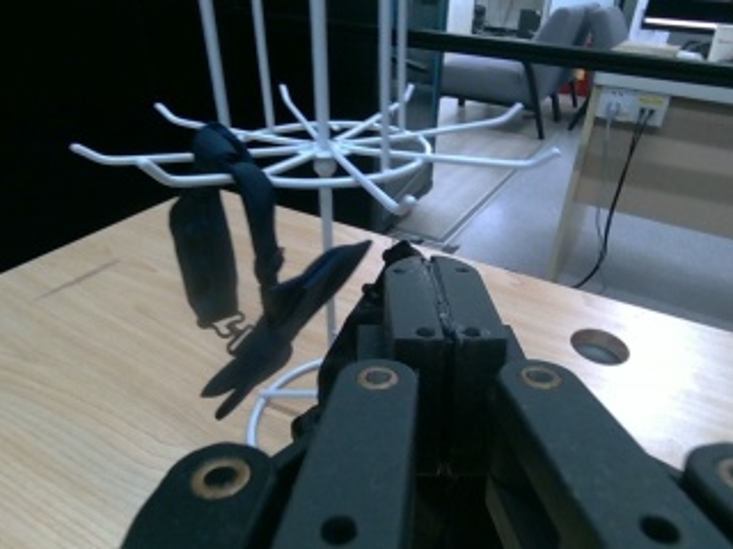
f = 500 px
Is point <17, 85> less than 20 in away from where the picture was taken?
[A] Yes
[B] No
B

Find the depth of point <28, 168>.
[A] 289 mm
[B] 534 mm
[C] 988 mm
C

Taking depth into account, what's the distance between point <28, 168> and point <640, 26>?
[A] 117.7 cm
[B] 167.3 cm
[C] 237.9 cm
B

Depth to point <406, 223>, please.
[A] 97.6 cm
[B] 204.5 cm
B

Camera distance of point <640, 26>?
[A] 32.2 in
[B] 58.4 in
B

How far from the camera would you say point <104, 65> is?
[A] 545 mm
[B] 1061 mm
B

